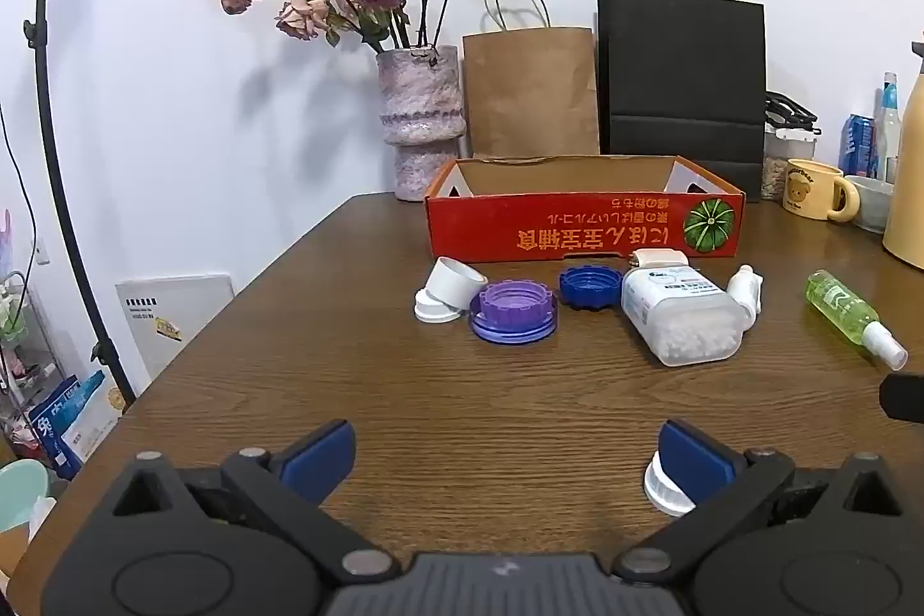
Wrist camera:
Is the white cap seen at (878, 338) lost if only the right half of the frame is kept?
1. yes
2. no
2.
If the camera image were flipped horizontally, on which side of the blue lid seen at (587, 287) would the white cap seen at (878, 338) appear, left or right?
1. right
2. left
2.
